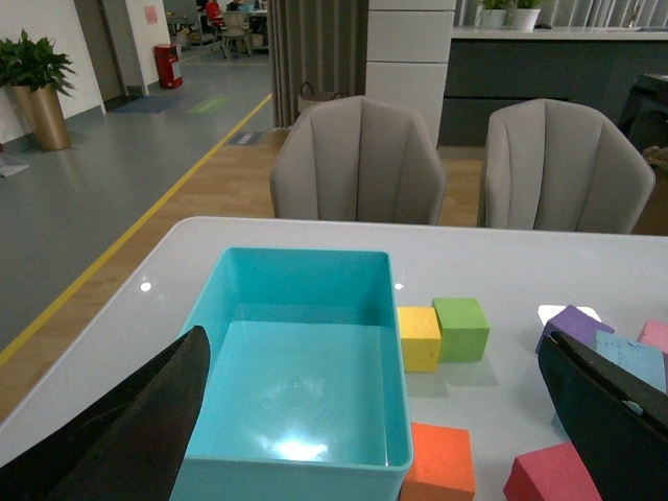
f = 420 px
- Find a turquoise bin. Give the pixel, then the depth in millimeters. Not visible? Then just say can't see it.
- [297, 381], 532 mm
